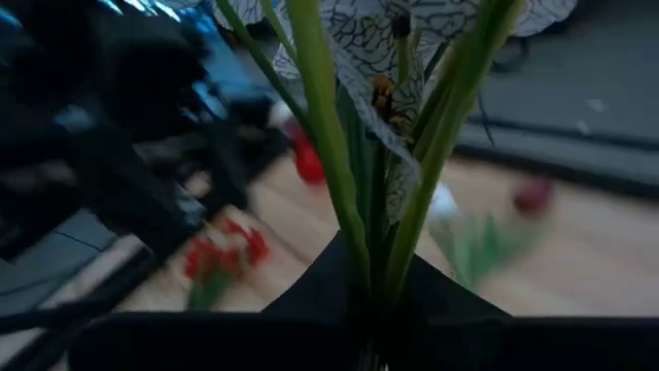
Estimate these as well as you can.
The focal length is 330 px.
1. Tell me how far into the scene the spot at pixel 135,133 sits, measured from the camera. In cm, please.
23.1 centimetres
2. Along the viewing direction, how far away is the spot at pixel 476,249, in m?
0.362 metres
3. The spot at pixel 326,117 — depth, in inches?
2.5 inches
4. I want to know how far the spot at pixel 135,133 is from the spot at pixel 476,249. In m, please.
0.337 metres
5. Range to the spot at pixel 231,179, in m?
0.229 metres
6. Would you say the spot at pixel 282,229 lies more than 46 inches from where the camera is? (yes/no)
no
